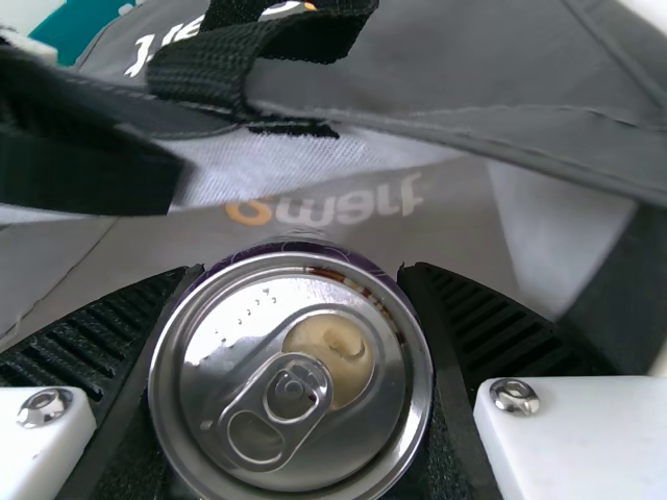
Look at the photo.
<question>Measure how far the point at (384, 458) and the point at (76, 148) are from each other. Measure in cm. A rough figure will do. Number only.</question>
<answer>12</answer>
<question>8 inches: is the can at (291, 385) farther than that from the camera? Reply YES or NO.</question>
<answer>NO</answer>
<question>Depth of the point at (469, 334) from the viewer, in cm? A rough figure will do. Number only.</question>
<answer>8</answer>
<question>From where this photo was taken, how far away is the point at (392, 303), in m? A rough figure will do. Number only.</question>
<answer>0.09</answer>
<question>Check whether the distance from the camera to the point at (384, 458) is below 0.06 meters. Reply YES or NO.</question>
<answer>NO</answer>
